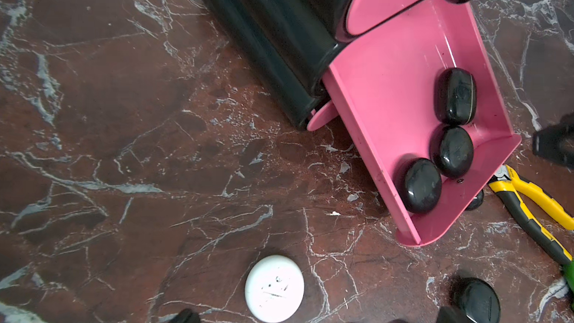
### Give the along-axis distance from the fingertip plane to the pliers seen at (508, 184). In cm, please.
20.2

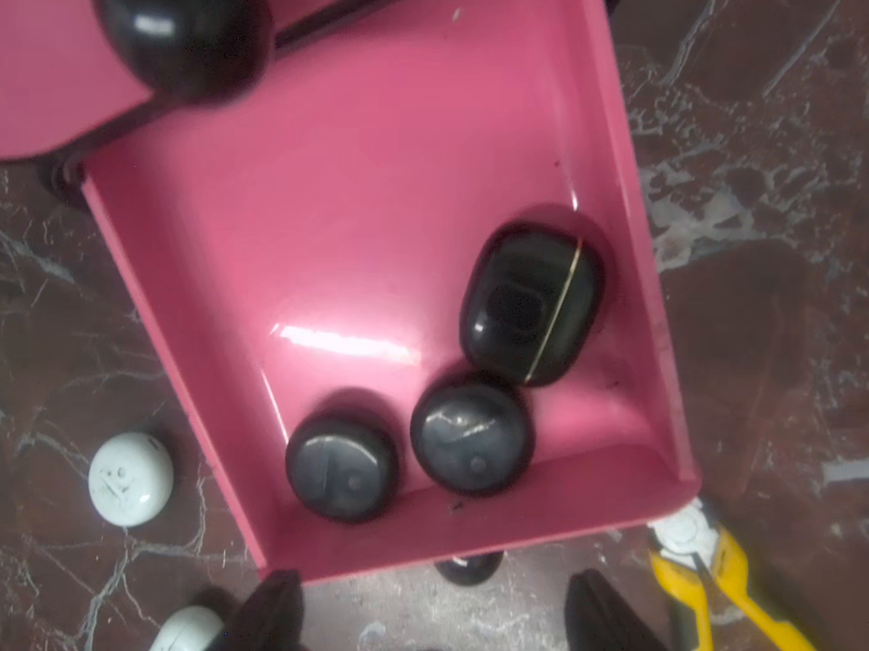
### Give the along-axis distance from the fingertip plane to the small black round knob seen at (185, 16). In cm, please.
2.6

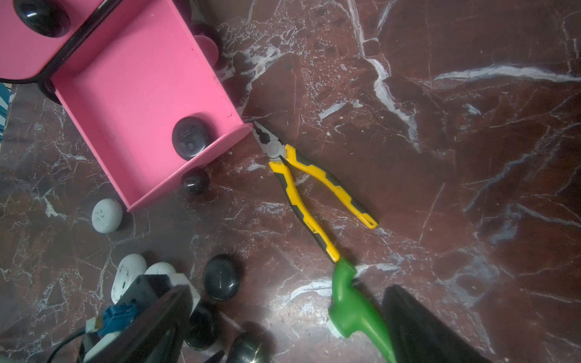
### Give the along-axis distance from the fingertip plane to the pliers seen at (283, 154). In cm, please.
16.0

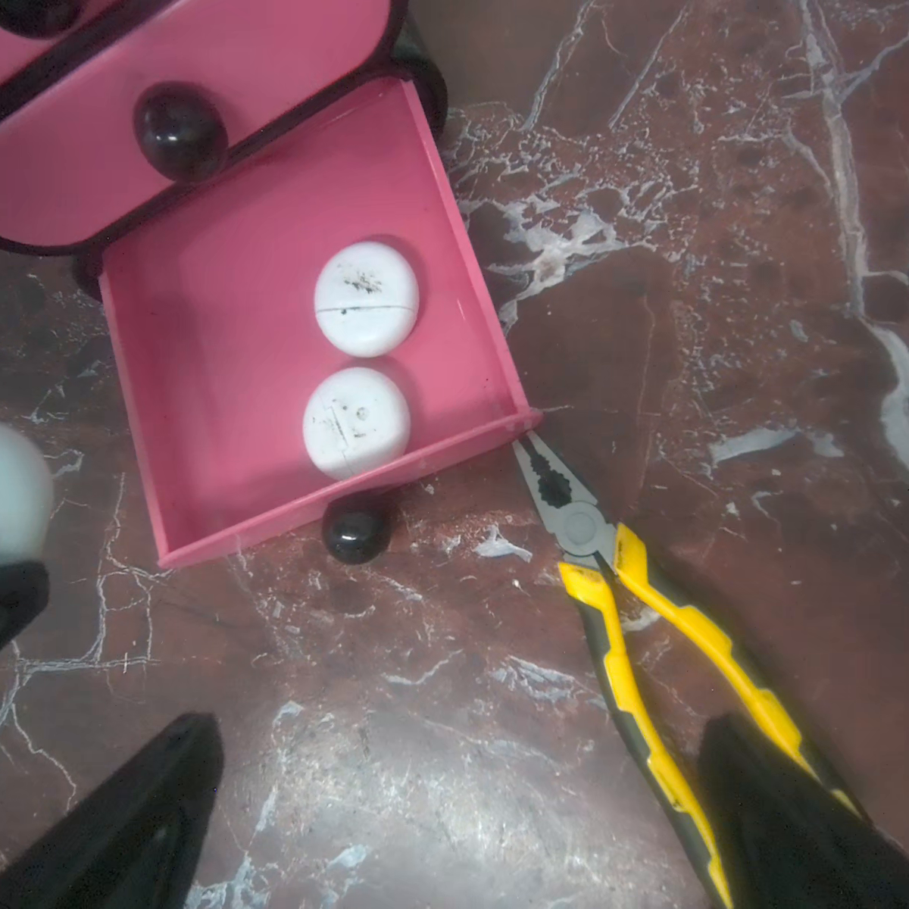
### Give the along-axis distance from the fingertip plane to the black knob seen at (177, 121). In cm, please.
14.2

